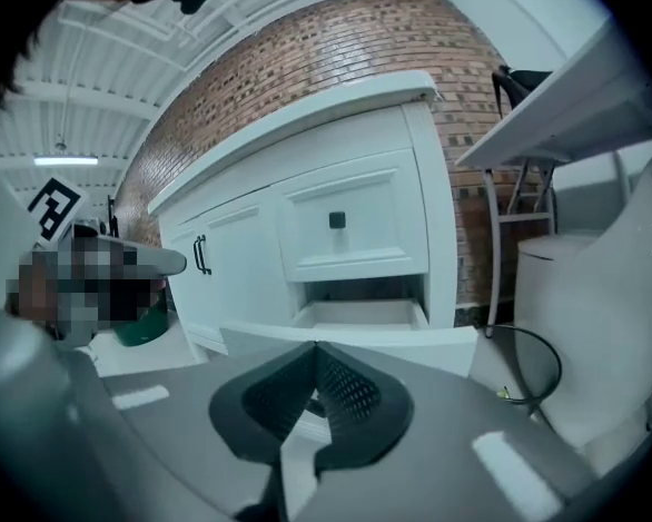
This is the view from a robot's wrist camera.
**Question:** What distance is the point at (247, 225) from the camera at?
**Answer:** approximately 0.379 metres

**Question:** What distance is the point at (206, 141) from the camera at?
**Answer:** approximately 0.953 metres

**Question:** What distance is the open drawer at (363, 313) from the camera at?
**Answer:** approximately 0.371 metres

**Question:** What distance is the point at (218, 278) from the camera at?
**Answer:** approximately 0.449 metres

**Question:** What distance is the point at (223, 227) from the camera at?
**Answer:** approximately 0.408 metres

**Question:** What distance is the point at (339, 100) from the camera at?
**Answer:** approximately 0.228 metres

